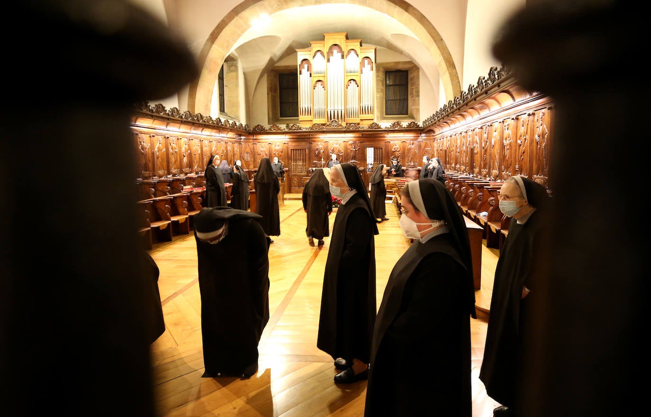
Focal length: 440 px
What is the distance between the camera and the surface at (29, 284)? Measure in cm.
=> Somewhere near 116.6 cm.
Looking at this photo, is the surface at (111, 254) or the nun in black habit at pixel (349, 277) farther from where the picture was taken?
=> I think the nun in black habit at pixel (349, 277).
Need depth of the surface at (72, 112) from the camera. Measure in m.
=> It's roughly 1.187 m from the lens.
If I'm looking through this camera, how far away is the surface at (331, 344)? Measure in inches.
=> About 141.6 in.
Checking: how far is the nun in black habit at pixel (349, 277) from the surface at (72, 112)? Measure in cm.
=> Roughly 258.8 cm in a straight line.
